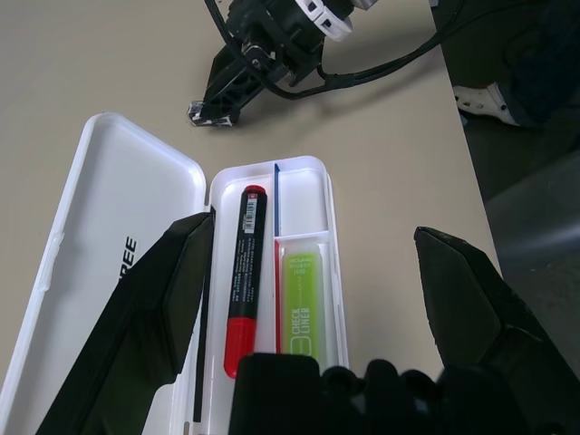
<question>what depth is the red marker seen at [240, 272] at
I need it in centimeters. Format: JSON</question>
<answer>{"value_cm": 21.8}</answer>
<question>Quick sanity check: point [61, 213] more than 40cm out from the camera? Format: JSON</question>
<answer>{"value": false}</answer>
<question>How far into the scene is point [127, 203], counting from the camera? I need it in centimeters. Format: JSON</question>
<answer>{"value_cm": 20.5}</answer>
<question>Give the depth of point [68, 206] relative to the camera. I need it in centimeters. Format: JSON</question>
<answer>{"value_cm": 17.4}</answer>
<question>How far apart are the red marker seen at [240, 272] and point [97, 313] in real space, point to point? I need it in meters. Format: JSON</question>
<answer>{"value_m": 0.079}</answer>
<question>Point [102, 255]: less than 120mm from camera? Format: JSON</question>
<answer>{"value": false}</answer>
